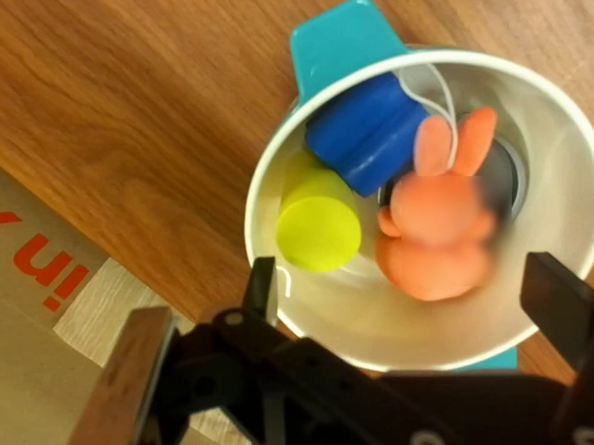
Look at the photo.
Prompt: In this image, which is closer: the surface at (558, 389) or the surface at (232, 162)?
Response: the surface at (558, 389)

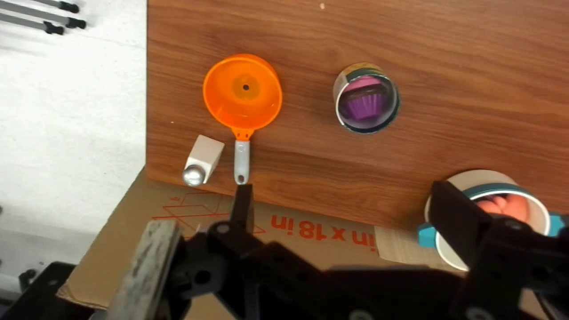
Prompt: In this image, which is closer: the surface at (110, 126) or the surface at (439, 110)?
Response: the surface at (439, 110)

